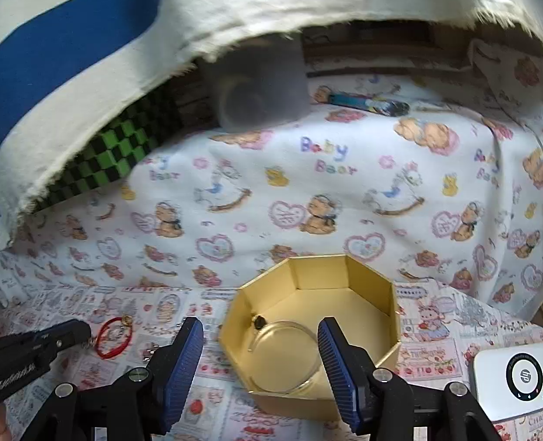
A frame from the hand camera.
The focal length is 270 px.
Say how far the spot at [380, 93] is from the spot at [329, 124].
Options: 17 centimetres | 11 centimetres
11 centimetres
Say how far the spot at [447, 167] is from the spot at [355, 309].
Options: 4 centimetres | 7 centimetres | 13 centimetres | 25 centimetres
13 centimetres
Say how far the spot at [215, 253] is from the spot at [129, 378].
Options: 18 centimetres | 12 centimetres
18 centimetres
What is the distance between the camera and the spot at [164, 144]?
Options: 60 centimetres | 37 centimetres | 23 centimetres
23 centimetres
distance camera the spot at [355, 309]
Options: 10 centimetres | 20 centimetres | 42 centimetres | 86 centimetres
20 centimetres
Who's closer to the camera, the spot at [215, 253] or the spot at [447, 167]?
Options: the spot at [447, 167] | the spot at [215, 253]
the spot at [447, 167]
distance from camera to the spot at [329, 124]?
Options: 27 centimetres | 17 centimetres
17 centimetres
